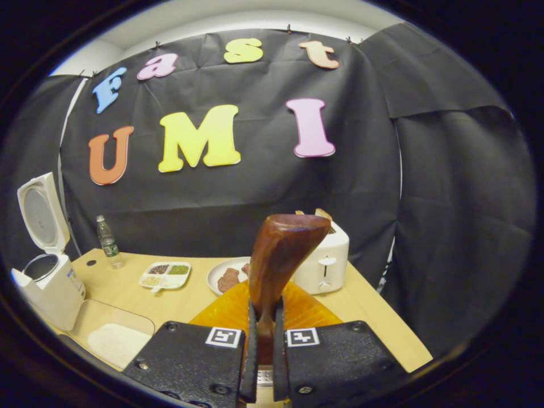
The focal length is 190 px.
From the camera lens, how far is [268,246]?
81 millimetres

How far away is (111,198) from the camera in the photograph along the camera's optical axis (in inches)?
23.41

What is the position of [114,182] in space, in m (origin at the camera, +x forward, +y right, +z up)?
(0.591, -0.724, 0.119)

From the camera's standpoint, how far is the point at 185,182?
2.205 ft

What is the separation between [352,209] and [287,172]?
1.133 ft

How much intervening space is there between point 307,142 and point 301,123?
97 mm

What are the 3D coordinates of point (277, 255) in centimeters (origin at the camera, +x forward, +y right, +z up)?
(8.1, 0.3, -2.7)

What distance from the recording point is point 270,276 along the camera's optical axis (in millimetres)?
86

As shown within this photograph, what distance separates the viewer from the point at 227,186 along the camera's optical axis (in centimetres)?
69.3

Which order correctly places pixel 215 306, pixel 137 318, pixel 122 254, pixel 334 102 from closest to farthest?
pixel 215 306 < pixel 137 318 < pixel 122 254 < pixel 334 102

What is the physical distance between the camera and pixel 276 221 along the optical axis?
3.33 inches

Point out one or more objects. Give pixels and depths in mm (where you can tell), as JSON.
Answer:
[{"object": "white toaster", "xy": [323, 263], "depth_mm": 353}, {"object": "water bottle", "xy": [109, 246]}, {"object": "divided dish", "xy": [164, 275], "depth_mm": 445}, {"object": "rice cooker", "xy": [46, 281]}, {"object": "dark wooden spoon", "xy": [281, 258], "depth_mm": 82}]

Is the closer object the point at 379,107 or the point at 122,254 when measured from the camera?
the point at 122,254

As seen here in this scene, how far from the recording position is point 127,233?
0.629 metres

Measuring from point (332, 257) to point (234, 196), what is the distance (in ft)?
1.531

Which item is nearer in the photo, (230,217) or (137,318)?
(137,318)

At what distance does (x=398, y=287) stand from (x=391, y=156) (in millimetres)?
765

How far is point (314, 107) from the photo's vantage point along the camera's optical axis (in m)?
0.673
